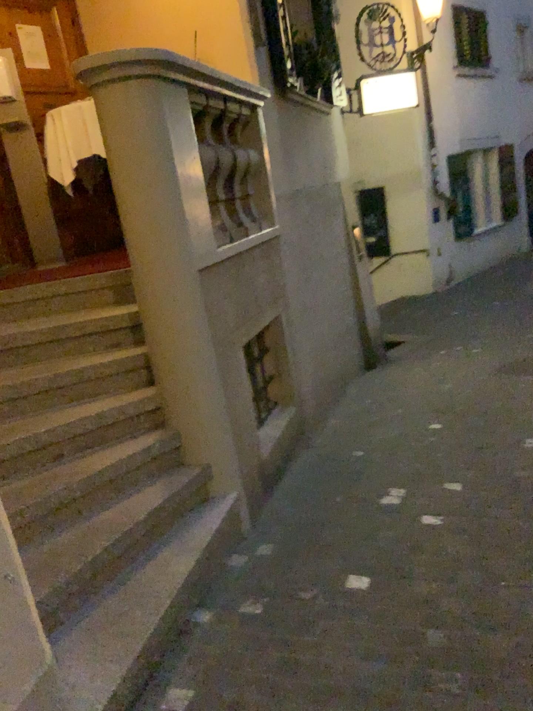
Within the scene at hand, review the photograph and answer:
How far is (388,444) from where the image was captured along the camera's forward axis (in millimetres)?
4117

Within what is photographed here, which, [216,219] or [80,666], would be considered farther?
[216,219]

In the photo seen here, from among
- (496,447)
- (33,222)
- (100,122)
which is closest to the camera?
(100,122)

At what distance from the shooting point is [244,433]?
304 cm

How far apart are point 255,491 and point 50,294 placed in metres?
1.54

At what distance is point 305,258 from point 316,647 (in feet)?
10.1

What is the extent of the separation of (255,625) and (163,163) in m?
1.88

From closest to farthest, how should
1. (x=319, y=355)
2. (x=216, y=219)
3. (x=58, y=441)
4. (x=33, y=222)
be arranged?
(x=58, y=441)
(x=216, y=219)
(x=33, y=222)
(x=319, y=355)

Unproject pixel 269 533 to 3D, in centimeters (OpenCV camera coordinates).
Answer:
(2, 93, 298)

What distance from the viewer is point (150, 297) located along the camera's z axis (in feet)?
8.75

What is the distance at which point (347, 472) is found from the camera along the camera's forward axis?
3707mm

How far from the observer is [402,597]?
7.64 ft

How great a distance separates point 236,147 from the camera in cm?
345

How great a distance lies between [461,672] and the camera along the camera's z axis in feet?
6.31

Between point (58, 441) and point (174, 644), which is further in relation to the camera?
point (58, 441)

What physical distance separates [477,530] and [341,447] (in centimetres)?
145

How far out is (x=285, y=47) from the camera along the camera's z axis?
420 centimetres

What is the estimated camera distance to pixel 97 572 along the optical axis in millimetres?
2273

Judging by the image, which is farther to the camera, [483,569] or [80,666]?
[483,569]

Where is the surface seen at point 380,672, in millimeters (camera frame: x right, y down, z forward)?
(381, 1073, 1962)

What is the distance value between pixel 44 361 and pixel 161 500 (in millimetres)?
935

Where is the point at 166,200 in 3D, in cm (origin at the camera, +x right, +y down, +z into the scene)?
(-42, -62, 251)

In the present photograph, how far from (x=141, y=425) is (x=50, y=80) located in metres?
3.06
